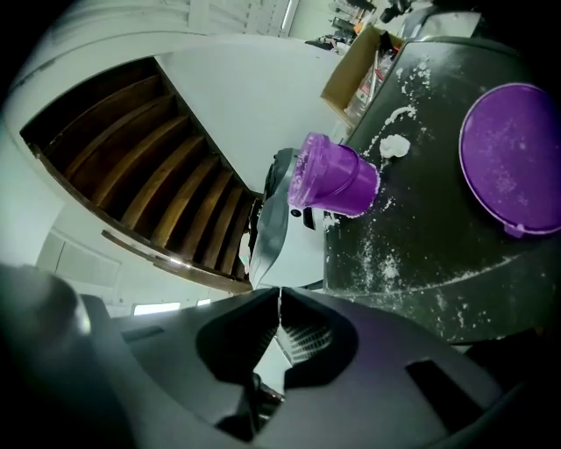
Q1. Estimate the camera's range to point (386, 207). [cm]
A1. About 20.6 cm from the camera.

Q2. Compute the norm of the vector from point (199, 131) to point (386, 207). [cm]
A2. Around 172.6 cm, point to point.

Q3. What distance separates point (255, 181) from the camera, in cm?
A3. Somewhere near 175.2 cm.

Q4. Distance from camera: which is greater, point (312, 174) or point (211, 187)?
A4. Point (211, 187).

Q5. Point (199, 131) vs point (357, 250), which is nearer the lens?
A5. It looks like point (357, 250) is nearer.

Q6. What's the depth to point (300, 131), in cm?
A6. Roughly 113.3 cm from the viewpoint.

